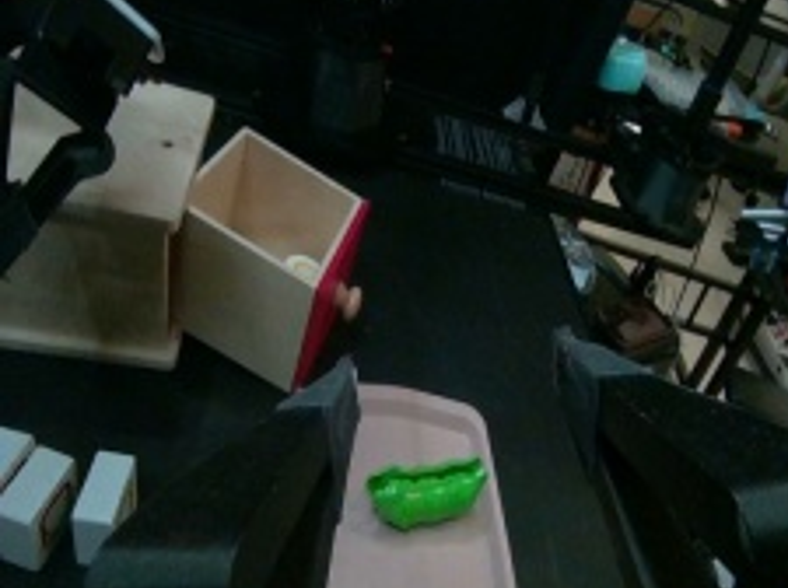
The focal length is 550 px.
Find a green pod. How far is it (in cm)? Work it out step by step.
Position in the image: (432, 495)
Endpoints: (373, 500), (478, 490)
Size in pixels = sqrt((478 - 373)**2 + (500 - 490)**2) = 105 px
True size ~ 7.8 cm
Distance from the camera = focal length * true size / size in pixels = 550 * 7.8 / 105 = 40.9 cm
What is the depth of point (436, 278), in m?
0.600
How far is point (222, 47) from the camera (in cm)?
75.4
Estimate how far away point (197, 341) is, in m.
0.448
